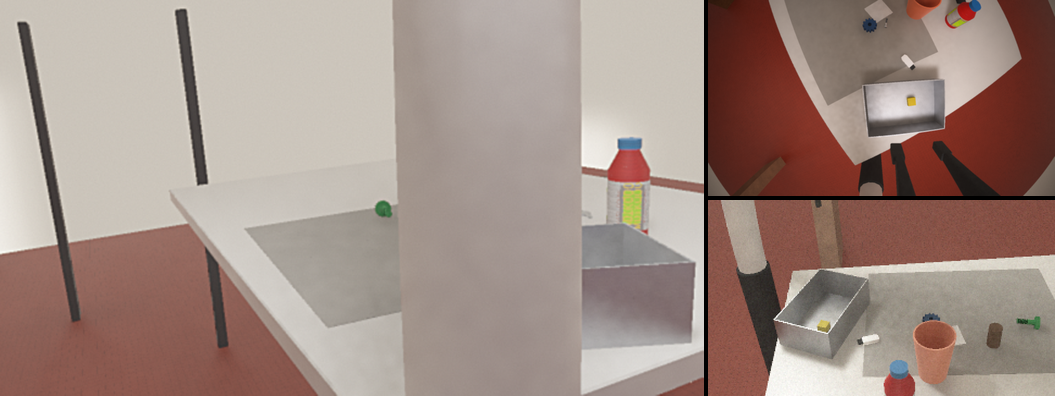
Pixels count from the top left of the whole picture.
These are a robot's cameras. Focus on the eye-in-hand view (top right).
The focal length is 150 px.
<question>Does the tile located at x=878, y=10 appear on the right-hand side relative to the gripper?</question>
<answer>Nope.</answer>
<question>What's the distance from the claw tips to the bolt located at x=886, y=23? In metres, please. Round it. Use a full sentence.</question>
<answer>Right now, the bolt located at x=886, y=23 is 0.36m from the gripper tips.</answer>
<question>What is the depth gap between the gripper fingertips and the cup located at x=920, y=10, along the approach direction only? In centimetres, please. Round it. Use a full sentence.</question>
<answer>The along-axis distance from the fingertips to the cup located at x=920, y=10 works out to 21cm.</answer>
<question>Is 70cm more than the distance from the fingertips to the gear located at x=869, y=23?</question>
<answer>Yep.</answer>
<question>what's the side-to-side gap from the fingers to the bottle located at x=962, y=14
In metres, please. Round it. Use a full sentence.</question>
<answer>Laterally, the bottle located at x=962, y=14 lies away from the gripper tips by 0.18m right.</answer>
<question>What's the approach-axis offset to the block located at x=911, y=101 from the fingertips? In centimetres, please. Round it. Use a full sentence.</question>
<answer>In the pointing direction, the distance still to close between the jaws and the block located at x=911, y=101 is 27cm.</answer>
